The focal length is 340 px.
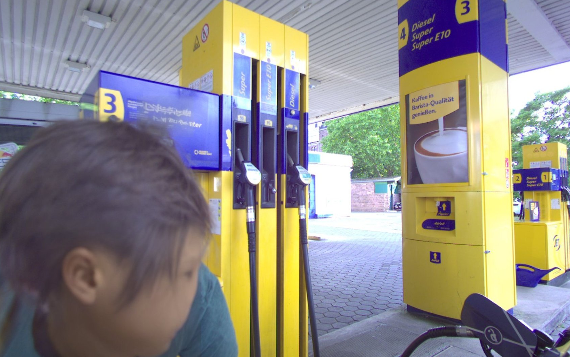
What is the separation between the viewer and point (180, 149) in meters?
1.28

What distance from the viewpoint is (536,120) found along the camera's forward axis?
2351 centimetres

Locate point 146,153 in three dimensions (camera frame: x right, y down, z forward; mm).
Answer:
(-507, -88, 1216)

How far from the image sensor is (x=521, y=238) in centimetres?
530

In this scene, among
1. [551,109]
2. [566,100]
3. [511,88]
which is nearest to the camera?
[511,88]

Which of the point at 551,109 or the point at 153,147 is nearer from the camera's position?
the point at 153,147

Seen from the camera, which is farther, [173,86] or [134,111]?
[173,86]

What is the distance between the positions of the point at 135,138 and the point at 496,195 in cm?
348

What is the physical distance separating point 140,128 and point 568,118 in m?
32.7

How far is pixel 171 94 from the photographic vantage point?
132cm

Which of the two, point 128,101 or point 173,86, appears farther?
point 173,86

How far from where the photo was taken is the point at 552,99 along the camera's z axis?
74.2ft

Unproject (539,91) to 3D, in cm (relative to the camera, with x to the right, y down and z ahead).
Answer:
(1747, -578, 2338)

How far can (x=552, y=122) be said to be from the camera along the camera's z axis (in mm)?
22713

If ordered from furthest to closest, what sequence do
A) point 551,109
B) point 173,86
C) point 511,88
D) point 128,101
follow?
point 551,109 > point 511,88 > point 173,86 > point 128,101

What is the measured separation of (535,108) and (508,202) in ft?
90.5

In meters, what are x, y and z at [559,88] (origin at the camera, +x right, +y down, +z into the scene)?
(17.98, -5.68, 22.30)

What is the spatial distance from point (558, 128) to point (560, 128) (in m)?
0.10

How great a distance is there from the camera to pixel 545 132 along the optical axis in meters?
22.4

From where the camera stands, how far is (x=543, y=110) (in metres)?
23.4

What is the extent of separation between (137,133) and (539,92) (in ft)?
94.1

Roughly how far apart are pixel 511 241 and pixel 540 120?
2653 cm

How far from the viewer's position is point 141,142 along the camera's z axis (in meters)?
1.20
